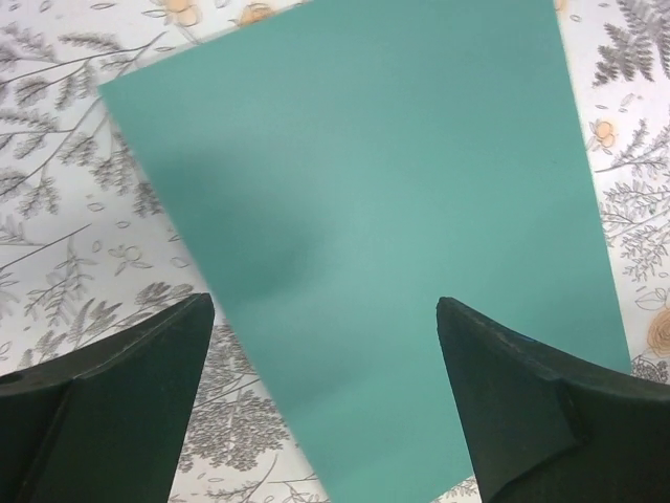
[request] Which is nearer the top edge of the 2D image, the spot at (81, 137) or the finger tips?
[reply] The spot at (81, 137) is nearer the top of the 2D image than the finger tips.
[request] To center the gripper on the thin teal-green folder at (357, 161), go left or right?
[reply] Right, judging by the image.
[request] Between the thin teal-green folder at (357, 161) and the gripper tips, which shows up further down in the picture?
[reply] In the picture, the gripper tips appear further down.
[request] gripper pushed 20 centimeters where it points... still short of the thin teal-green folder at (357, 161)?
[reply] No.
